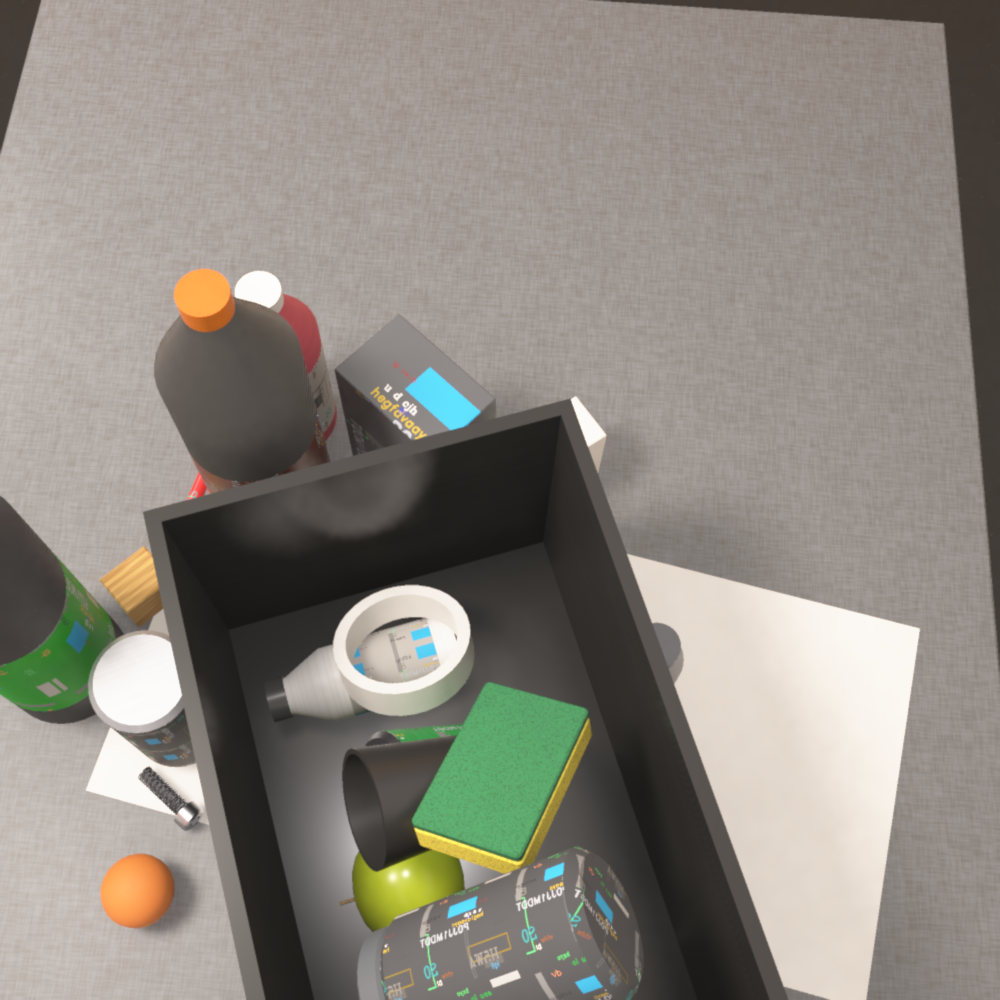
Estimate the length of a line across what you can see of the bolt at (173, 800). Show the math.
Real size ≈ 5.5 cm
Edge pixels: (142, 770), (196, 823)
Apparent size = √((196 - 142)² + (823 - 770)²) = 76 px
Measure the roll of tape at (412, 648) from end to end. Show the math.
Real size ≈ 9.1 cm
Edge pixels: (337, 667), (470, 634)
Apparent size = √((470 - 337)² + (667 - 634)²) = 137 px
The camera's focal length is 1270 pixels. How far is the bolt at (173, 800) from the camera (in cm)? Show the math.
Depth = focal length × real size / apparent size = 1270 × 5.5 / 76 = 91.9 cm
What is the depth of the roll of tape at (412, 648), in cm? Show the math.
Depth = focal length × real size / apparent size = 1270 × 9.1 / 137 = 84.4 cm
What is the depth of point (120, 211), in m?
1.071
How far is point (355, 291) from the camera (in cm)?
104.5
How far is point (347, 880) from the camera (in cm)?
86.3
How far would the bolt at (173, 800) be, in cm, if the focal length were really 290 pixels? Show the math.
Depth = focal length × real size / apparent size = 290 × 5.5 / 76 = 21.0 cm
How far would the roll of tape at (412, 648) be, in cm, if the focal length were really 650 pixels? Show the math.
Depth = focal length × real size / apparent size = 650 × 9.1 / 137 = 43.2 cm
